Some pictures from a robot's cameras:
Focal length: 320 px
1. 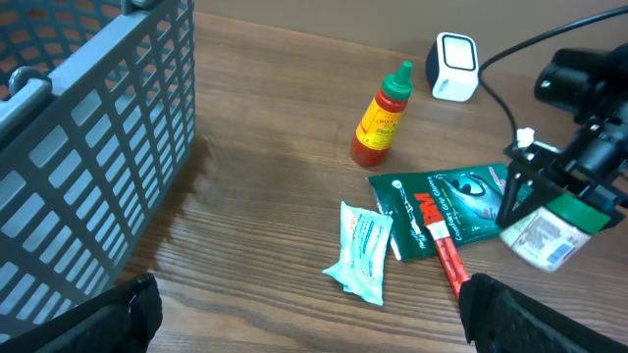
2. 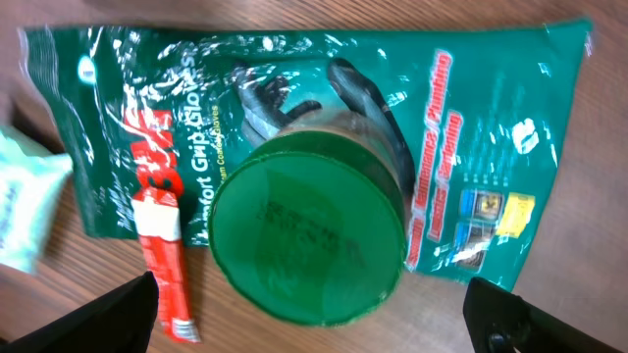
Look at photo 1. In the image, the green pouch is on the right.
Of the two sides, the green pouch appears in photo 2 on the left.
